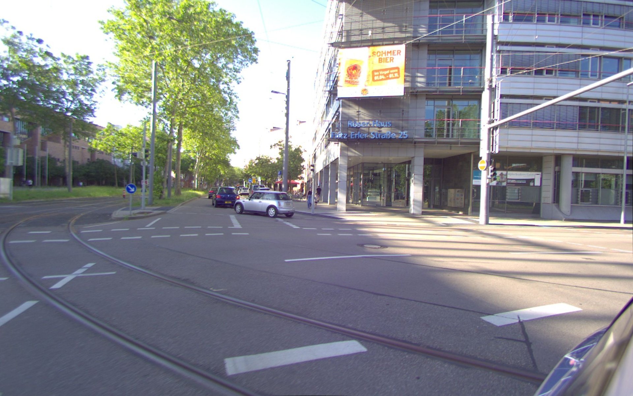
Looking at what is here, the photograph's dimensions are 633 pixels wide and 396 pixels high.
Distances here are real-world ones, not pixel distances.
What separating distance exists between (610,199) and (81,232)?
3037cm

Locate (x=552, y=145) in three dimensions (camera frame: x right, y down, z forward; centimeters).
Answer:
(1526, -296, 2082)

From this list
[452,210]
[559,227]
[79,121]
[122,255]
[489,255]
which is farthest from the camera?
[79,121]

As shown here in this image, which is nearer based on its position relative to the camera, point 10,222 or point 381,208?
point 10,222

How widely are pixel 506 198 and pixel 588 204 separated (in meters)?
5.17

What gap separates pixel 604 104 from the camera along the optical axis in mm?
21063

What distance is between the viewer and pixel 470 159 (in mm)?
23575

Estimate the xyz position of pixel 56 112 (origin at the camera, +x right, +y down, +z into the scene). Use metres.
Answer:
(-25.64, -7.86, 32.82)

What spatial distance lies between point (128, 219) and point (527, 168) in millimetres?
24839

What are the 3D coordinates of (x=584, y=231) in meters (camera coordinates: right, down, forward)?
(12.94, 1.69, 15.57)

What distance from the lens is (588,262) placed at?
23.9 ft

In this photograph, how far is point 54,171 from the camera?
256 feet

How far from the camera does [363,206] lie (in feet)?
92.1

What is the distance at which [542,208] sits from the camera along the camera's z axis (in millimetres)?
23068

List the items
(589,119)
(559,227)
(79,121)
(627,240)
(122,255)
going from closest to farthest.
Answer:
(122,255)
(627,240)
(559,227)
(589,119)
(79,121)

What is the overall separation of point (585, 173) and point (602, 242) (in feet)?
49.7

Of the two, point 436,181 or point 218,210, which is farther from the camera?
point 436,181

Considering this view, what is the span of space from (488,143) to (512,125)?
4139 millimetres

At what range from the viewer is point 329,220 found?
17690mm

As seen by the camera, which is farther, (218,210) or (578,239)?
(218,210)

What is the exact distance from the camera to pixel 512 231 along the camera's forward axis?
1488 cm

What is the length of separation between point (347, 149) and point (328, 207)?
5.45m

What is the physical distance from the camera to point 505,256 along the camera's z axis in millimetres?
7650
